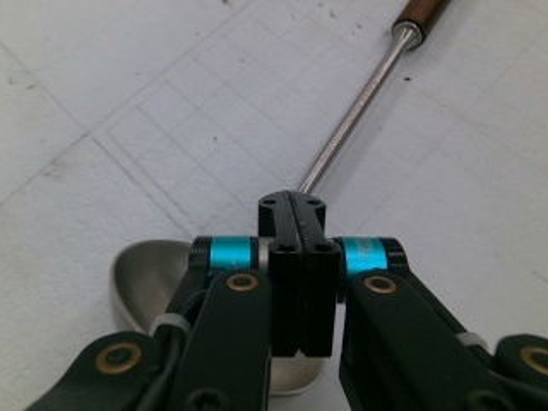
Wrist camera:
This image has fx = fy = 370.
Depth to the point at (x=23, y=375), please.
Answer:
14.0 centimetres
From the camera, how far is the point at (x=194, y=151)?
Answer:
17.4 centimetres
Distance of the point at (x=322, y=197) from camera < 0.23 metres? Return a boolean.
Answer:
True
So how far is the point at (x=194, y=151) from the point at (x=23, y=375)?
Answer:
11.6 centimetres
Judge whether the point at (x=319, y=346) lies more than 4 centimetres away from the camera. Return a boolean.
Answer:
True
